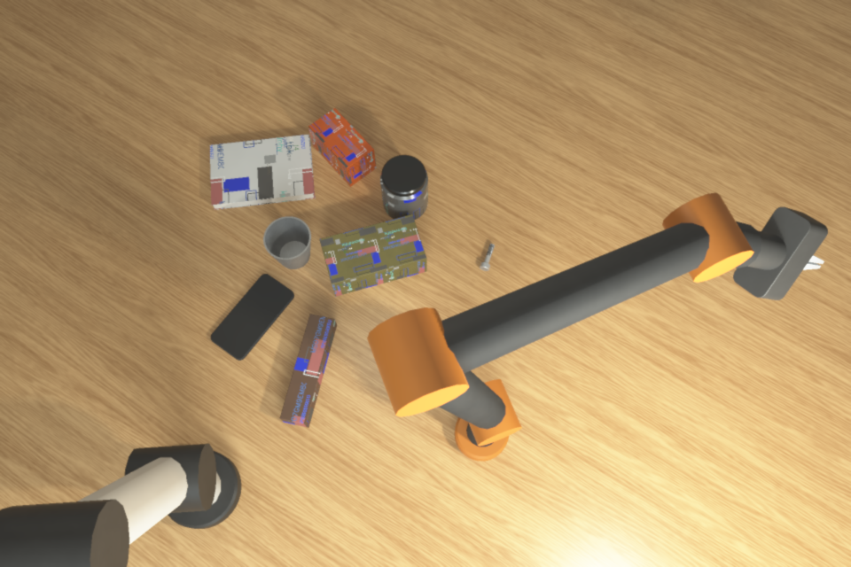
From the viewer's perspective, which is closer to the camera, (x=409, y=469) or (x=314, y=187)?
(x=409, y=469)

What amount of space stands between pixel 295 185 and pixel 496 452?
2.092ft

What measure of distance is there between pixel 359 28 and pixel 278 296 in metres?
0.64

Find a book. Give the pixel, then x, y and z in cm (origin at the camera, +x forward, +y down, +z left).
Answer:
(261, 172), at (144.4, -21.9, 32.2)

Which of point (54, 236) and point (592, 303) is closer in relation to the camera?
point (592, 303)

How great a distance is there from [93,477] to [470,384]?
0.81 meters

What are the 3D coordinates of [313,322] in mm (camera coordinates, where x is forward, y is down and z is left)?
(1314, 71, 201)

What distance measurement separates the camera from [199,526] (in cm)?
119.3

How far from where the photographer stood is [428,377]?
2.067 feet

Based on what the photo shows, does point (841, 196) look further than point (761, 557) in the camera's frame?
Yes

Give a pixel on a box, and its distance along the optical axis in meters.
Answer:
(342,147), 1.402 meters

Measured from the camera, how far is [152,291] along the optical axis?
4.512ft

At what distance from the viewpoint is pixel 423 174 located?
133.3cm

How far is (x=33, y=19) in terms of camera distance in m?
1.60

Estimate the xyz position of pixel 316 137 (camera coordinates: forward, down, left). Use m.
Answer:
(1.425, -0.284, 0.213)

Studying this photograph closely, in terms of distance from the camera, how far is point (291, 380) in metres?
1.28

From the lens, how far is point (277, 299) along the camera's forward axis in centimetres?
136.0

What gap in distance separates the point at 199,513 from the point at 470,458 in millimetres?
456

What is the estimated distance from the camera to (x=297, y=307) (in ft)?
4.47
